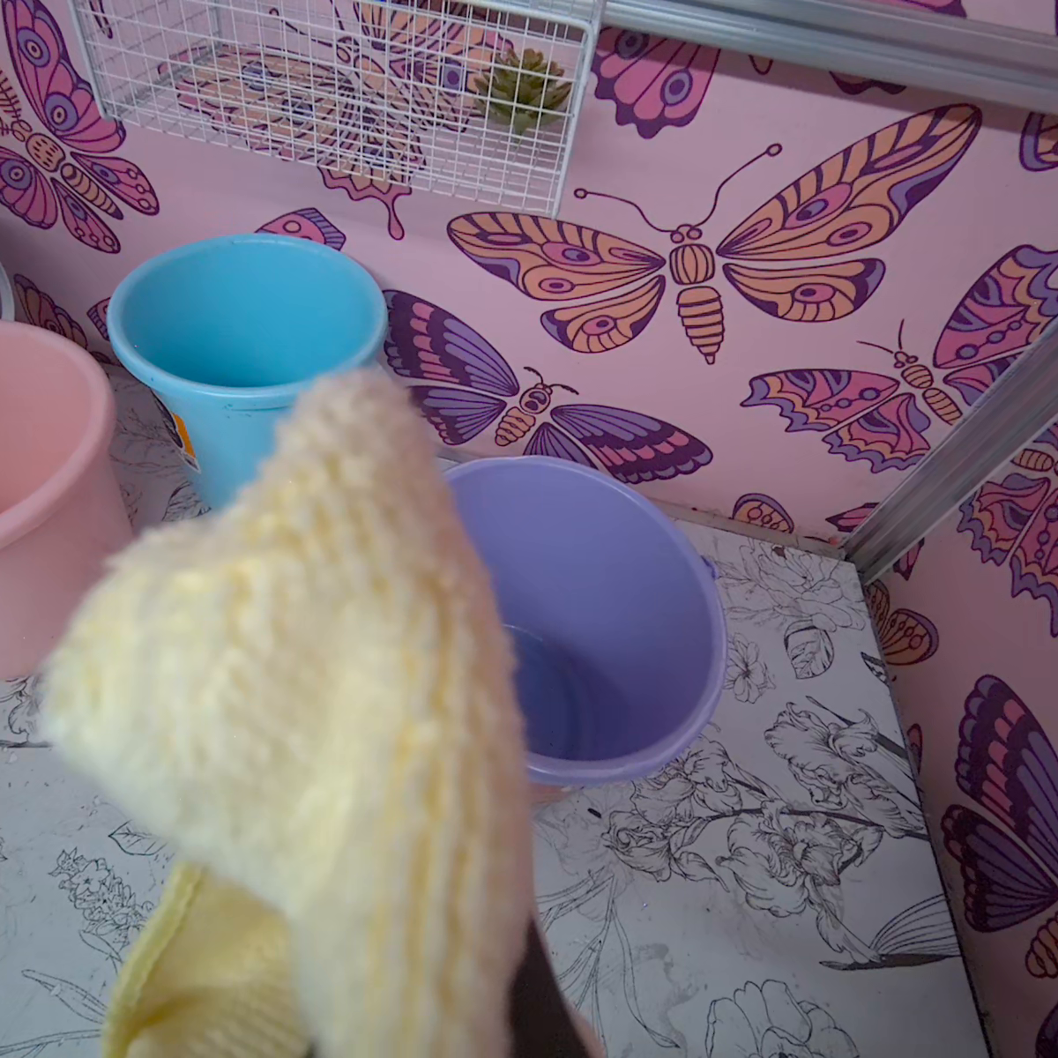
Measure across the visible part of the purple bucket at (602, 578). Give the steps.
Physical size ~ 19.9 cm
Opposite edges: (560, 459), (649, 774)
Apparent size = sqrt((649 - 560)**2 + (774 - 459)**2) = 327 px
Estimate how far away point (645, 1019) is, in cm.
38.2
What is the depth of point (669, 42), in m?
0.405
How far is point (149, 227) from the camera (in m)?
0.587
